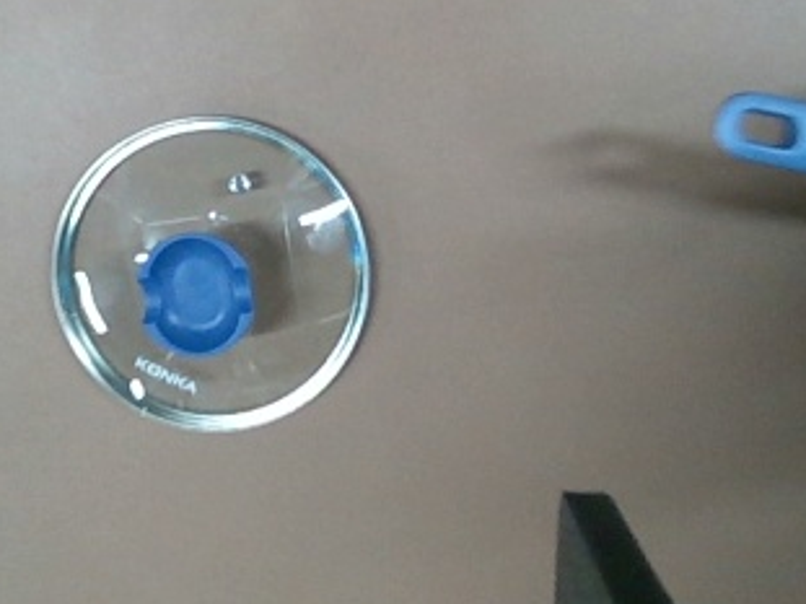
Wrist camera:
Is the blue knob's width under 2 centimeters?
Answer:
Nope.
